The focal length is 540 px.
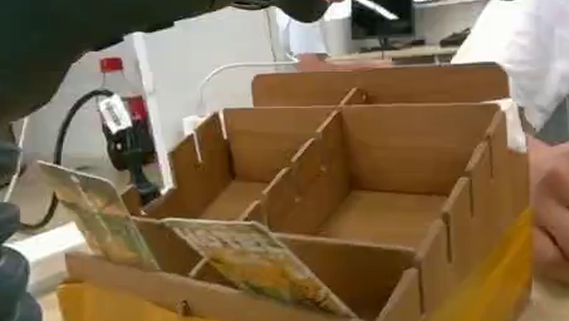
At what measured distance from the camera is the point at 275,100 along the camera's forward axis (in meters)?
0.387

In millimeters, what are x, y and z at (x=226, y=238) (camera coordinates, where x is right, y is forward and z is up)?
(-18, 186, -25)

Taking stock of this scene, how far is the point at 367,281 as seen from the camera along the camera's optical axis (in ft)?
0.721

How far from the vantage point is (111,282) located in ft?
0.948

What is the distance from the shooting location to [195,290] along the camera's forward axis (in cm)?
23.9

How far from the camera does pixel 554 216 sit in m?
0.297

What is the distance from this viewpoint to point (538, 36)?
67.2 cm

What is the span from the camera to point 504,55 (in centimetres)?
66.6

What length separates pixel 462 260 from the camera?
217 mm

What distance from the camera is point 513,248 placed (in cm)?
26.5
